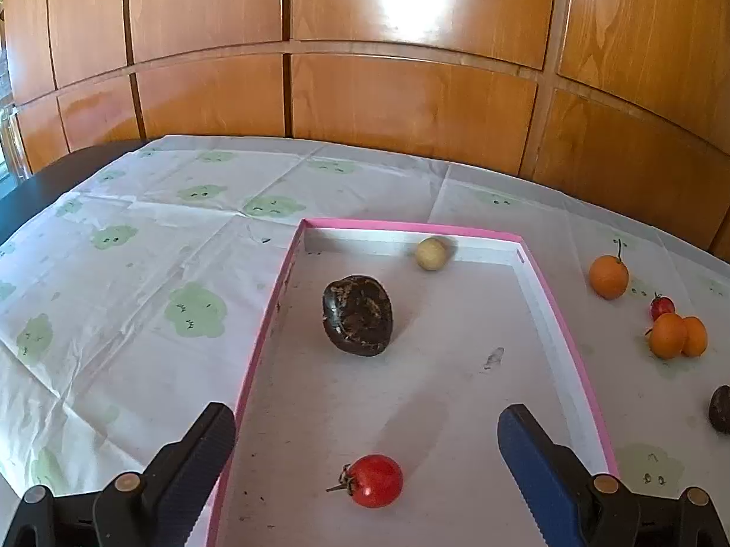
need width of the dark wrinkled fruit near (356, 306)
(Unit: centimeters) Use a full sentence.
The dark wrinkled fruit near (356, 306) is approximately 4.3 centimeters in width.
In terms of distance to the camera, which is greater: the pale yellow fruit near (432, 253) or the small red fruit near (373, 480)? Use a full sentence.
Of the pale yellow fruit near (432, 253) and the small red fruit near (373, 480), the more distant from the viewpoint is the pale yellow fruit.
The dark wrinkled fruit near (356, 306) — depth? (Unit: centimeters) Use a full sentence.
Looking through the camera, the dark wrinkled fruit near (356, 306) is about 20.8 centimeters away.
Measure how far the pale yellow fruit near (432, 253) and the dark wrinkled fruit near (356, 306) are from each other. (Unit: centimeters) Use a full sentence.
The straight-line distance between the pale yellow fruit near (432, 253) and the dark wrinkled fruit near (356, 306) is 9.5 centimeters.
